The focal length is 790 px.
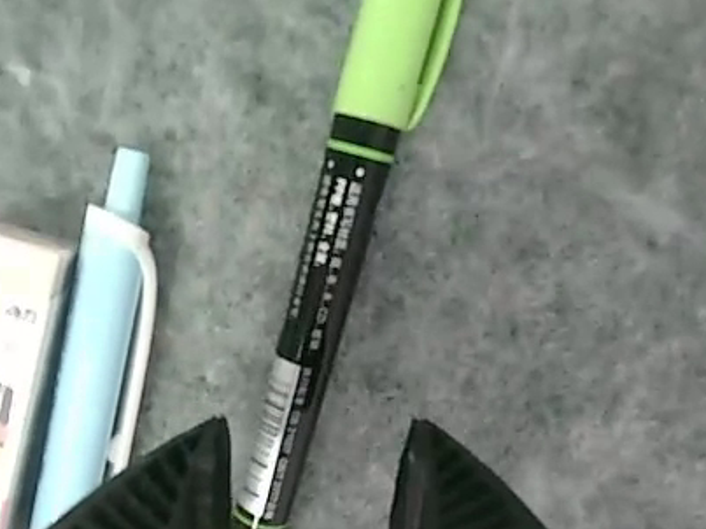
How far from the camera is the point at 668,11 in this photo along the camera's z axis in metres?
0.137

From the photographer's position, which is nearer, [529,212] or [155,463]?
[155,463]

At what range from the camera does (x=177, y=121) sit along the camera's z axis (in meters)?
0.130

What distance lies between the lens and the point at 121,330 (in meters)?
0.126

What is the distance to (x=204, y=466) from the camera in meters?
0.114

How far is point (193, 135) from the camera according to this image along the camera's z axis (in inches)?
5.16

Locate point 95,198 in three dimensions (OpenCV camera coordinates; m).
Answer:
(-0.043, -0.011, 0.130)

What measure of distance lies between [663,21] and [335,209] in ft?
0.205

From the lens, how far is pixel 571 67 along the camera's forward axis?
0.448 feet

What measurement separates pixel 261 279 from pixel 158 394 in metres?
0.028

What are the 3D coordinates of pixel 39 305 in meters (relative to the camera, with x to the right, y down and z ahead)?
(-0.048, 0.006, 0.118)

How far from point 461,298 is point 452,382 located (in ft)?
0.051

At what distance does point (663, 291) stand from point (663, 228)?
0.011 meters

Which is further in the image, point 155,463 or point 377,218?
point 377,218

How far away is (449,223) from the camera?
139mm

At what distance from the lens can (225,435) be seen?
12.6cm
